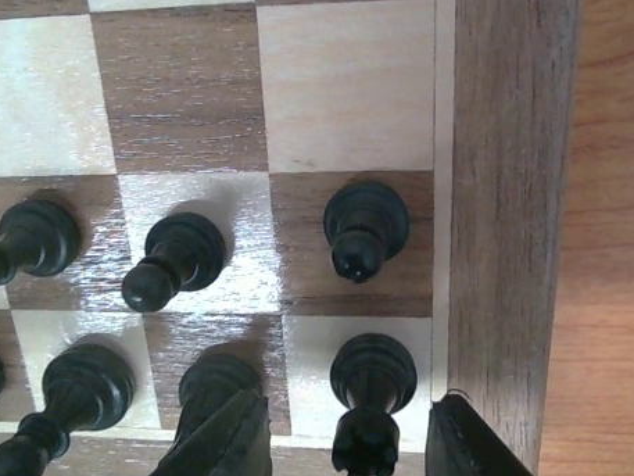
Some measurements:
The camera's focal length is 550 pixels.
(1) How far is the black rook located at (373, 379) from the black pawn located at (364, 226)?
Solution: Around 3.3 centimeters
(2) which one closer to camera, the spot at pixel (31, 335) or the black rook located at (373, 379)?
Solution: The black rook located at (373, 379)
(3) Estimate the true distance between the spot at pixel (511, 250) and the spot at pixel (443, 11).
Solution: Around 4.5 centimeters
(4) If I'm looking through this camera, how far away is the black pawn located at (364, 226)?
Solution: Around 8.7 centimeters
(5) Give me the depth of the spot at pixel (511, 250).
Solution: Around 10.1 centimeters
